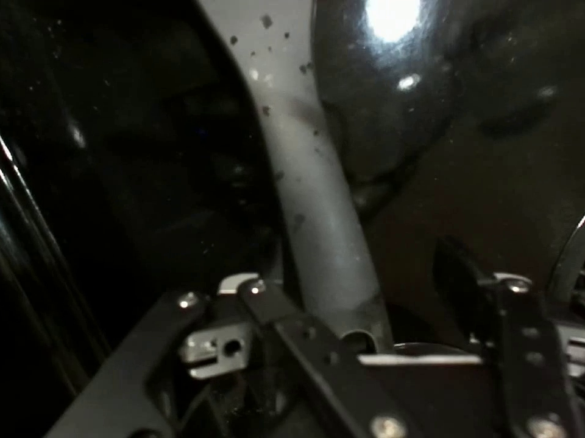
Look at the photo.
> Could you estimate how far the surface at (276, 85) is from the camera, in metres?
I'd say 0.17 m.
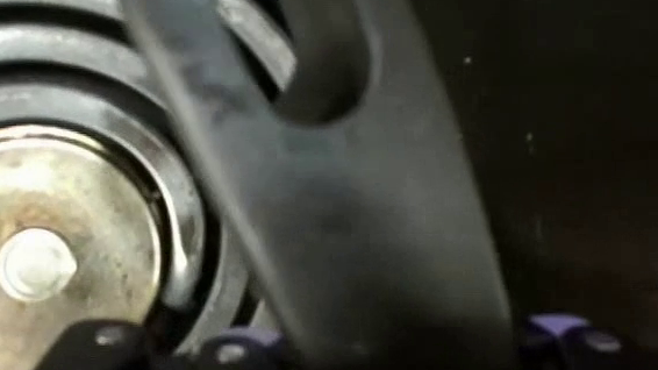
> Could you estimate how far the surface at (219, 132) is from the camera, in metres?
I'd say 0.12 m.
